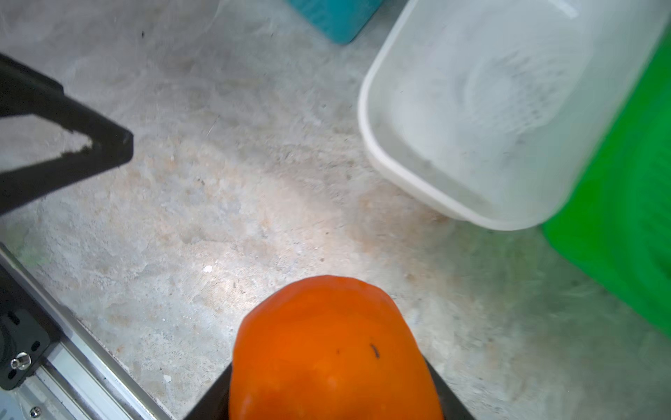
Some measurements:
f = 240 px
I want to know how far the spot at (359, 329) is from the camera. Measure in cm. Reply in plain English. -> In camera coordinates, the spot at (359, 329) has a depth of 6.1cm.
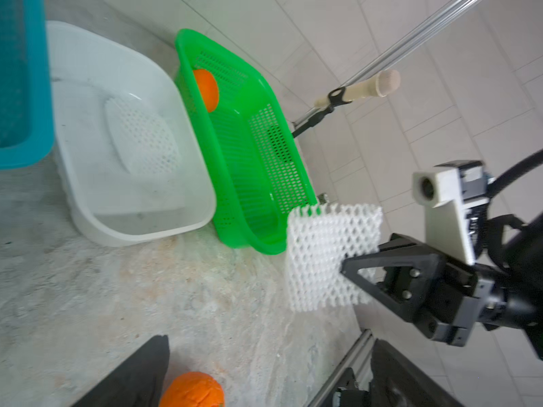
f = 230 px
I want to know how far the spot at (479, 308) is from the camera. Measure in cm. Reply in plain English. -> In camera coordinates, the spot at (479, 308) has a depth of 18.9cm.
